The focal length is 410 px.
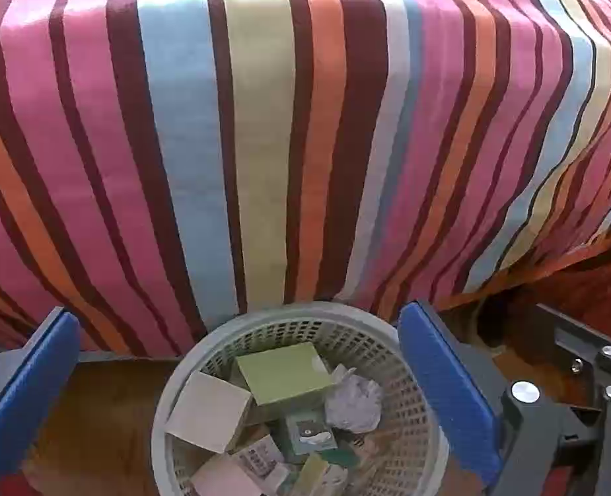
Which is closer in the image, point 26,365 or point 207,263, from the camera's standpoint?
point 26,365

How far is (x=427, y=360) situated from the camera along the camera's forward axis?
103mm

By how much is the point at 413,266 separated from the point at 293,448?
205mm

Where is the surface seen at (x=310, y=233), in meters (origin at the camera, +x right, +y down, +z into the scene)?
(0.003, -0.009, 0.267)

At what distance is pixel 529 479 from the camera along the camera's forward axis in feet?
0.178

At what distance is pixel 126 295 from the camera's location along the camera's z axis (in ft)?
0.880

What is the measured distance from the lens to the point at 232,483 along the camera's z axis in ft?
0.967

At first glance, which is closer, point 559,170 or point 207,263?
point 207,263

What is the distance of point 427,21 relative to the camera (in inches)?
7.05

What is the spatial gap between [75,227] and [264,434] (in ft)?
0.891

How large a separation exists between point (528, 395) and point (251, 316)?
0.944 feet

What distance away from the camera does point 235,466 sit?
0.309 m

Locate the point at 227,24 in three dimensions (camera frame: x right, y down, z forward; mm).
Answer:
(-31, -97, 155)

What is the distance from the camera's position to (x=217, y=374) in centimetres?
36.4

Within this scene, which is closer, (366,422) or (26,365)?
(26,365)

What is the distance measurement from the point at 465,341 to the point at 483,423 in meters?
0.596

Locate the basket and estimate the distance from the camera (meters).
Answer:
(390, 494), 0.346 meters

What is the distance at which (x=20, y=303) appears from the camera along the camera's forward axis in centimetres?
24.6
